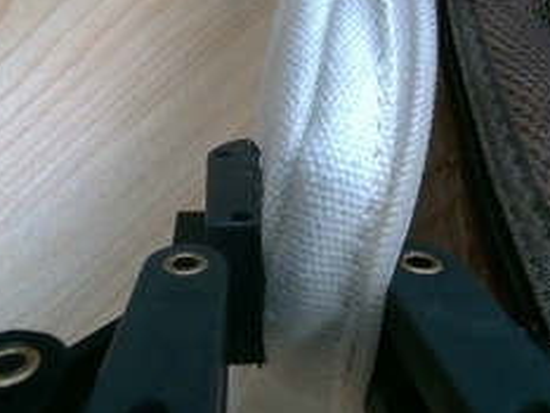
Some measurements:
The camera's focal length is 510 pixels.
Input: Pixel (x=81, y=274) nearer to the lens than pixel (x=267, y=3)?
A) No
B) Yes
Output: B) Yes
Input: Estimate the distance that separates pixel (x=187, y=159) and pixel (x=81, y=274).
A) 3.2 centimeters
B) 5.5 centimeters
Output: B) 5.5 centimeters
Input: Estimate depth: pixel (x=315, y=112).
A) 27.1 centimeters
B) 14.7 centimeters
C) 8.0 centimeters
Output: C) 8.0 centimeters
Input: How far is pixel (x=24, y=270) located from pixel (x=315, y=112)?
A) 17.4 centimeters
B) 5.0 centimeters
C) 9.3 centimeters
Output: C) 9.3 centimeters
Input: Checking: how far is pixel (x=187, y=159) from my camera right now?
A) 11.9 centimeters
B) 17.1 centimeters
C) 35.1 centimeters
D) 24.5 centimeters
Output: B) 17.1 centimeters
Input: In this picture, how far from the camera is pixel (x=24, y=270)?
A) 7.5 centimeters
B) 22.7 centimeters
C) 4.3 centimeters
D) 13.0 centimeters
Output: D) 13.0 centimeters
